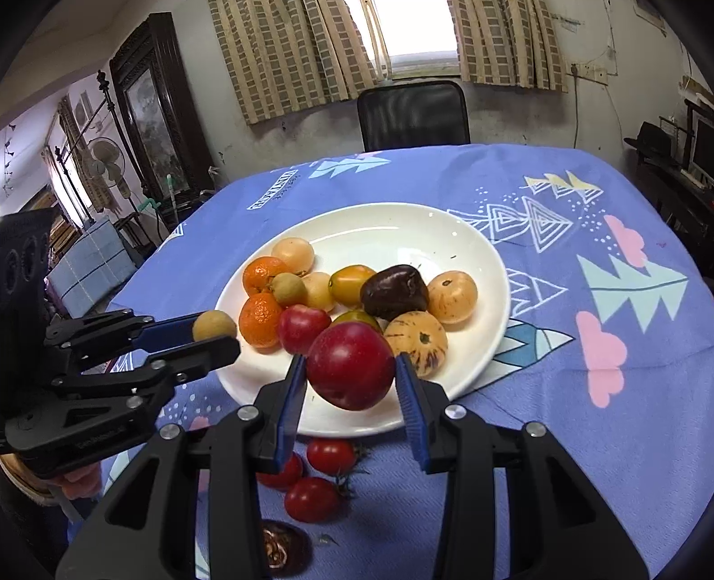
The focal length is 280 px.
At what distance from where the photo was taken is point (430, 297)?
18.8 centimetres

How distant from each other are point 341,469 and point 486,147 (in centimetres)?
54.5

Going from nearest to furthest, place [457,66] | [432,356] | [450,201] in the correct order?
[432,356]
[450,201]
[457,66]

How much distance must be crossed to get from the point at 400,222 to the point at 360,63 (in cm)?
105.4

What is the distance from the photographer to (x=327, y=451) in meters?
0.136

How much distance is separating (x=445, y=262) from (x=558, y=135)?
124.9 cm

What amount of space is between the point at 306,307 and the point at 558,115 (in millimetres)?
1369

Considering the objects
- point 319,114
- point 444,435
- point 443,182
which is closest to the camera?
point 444,435

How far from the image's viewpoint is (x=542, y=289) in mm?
202

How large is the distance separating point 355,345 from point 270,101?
136.9cm

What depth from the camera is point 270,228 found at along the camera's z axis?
0.390 meters

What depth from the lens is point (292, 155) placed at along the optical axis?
131.2 cm

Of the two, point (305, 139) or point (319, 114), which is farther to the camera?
point (305, 139)

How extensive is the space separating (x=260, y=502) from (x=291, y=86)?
141.1 cm

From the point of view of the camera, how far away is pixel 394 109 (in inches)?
34.65

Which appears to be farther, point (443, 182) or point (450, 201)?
point (443, 182)

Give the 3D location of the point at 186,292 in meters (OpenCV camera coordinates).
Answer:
(-0.229, 0.003, 0.322)

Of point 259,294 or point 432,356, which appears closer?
point 432,356

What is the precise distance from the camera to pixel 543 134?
897mm

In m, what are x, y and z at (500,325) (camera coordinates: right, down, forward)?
(0.090, 0.022, 0.156)

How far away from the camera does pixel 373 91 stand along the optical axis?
86.1 cm

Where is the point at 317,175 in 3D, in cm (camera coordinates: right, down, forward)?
(-7.7, -22.2, 50.0)

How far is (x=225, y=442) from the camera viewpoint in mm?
60
